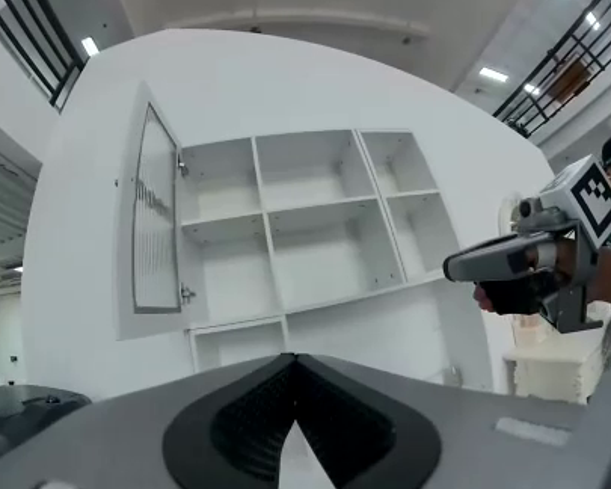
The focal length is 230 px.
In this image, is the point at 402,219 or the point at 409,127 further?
the point at 409,127

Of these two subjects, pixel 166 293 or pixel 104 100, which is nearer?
pixel 166 293

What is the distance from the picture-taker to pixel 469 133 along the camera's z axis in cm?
137.9

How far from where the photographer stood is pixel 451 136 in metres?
1.319

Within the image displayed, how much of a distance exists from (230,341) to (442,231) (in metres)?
0.948

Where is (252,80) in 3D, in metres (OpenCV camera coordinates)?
(-0.308, -0.999, 1.193)

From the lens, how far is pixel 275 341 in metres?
0.829

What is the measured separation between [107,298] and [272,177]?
910mm

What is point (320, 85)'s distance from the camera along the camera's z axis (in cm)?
125.5

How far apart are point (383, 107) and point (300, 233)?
101.1cm

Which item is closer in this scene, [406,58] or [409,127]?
[409,127]

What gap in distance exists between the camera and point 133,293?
35.7 centimetres

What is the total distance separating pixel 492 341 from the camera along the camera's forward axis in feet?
3.110

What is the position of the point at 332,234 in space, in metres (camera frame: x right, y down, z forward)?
(0.116, -0.042, 0.971)

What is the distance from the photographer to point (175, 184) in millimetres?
646

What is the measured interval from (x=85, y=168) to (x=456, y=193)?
6.821 ft

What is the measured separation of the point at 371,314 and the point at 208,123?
4.022ft

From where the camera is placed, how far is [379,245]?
825 millimetres

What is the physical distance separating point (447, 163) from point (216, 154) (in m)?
1.277

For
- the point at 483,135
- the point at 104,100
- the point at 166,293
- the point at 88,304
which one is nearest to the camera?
the point at 166,293

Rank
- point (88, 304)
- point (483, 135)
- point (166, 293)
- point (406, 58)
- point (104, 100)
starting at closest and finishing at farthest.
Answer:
point (166, 293) < point (88, 304) < point (104, 100) < point (483, 135) < point (406, 58)

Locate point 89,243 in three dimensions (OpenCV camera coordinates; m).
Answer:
(-1.002, -0.009, 0.808)

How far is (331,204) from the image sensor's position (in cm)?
75.2
